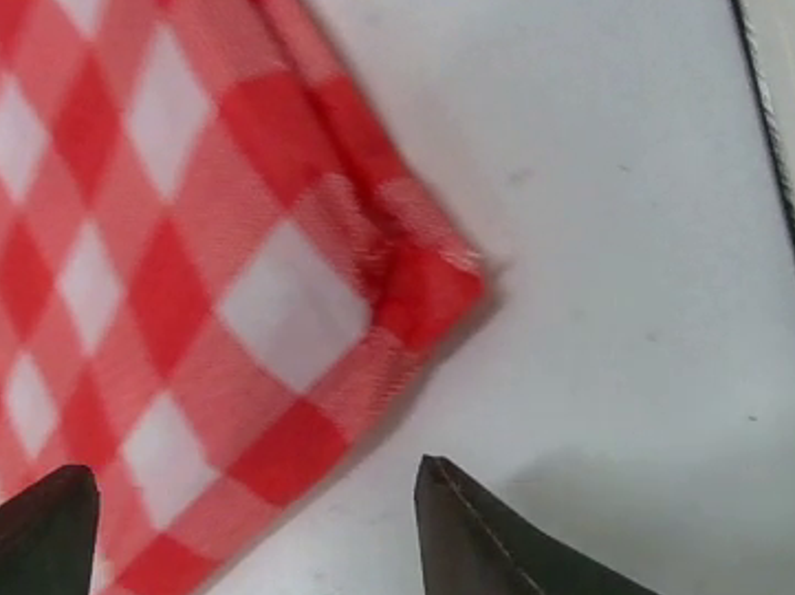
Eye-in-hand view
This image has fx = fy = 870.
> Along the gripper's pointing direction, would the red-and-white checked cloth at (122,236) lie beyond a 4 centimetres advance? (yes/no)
yes
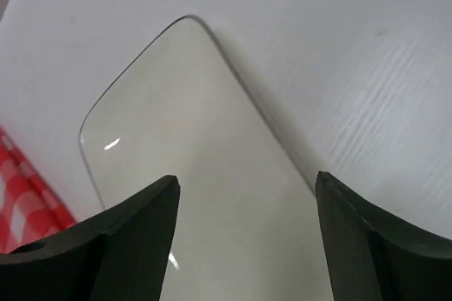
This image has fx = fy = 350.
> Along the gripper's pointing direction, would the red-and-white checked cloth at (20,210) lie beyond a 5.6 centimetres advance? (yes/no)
yes
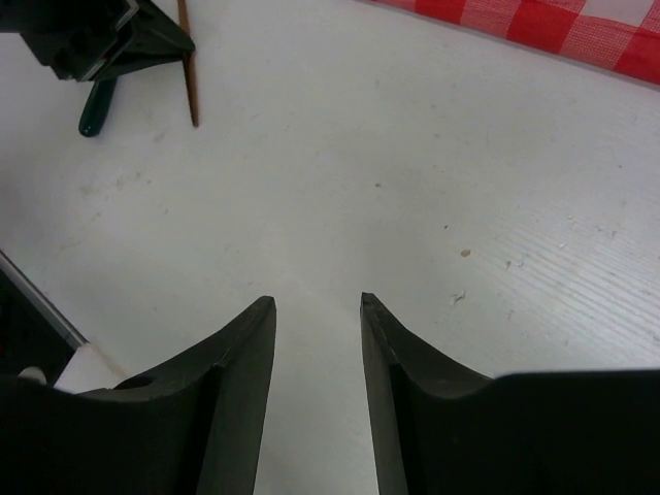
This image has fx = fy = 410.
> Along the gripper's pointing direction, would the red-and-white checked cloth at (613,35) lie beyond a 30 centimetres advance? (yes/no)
no
